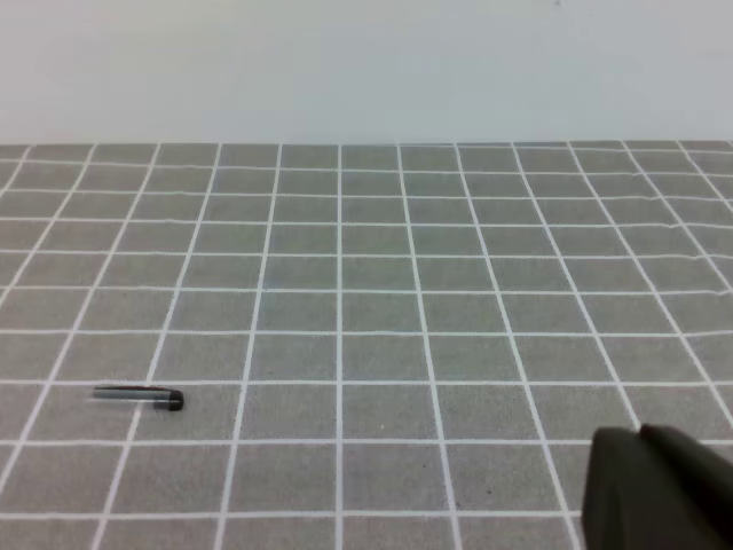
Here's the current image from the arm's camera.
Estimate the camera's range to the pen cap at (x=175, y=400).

It's about 33.6 cm away.

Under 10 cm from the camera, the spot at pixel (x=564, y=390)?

No

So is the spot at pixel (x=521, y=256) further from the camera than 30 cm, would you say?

Yes

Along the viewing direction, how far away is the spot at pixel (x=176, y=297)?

About 40.4 cm from the camera.

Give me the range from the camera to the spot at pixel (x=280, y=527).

Its depth is about 28.5 cm.

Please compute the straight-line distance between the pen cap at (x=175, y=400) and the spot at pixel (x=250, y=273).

They're about 11.3 cm apart.

